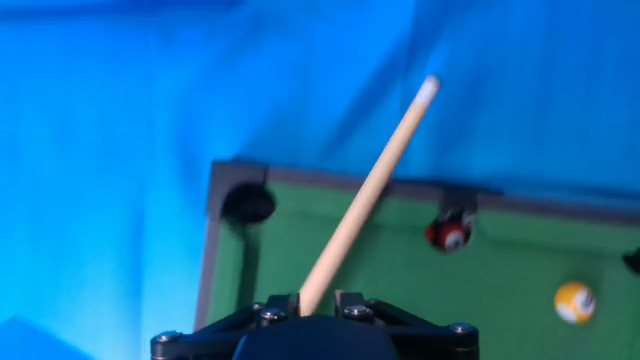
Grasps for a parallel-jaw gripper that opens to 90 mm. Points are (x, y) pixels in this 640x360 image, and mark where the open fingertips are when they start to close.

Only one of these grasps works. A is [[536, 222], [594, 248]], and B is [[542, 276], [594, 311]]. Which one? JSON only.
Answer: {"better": "B", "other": "misses"}

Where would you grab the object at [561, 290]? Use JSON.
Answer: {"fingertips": [[537, 286], [597, 306]]}

